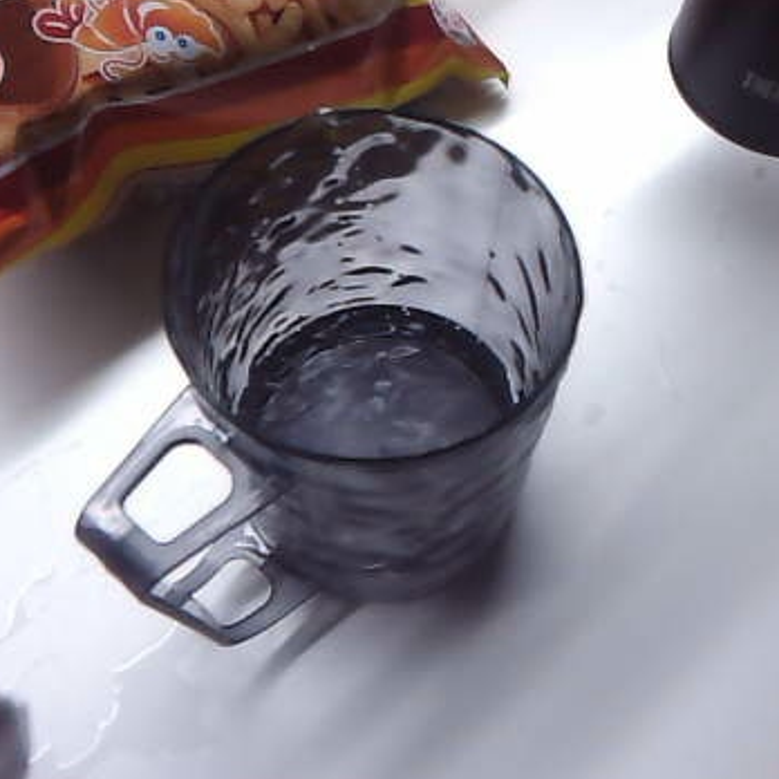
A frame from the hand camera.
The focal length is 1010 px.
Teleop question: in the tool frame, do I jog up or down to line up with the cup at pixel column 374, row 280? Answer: Down
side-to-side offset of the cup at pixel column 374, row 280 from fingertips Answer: Left: 0.023 metres
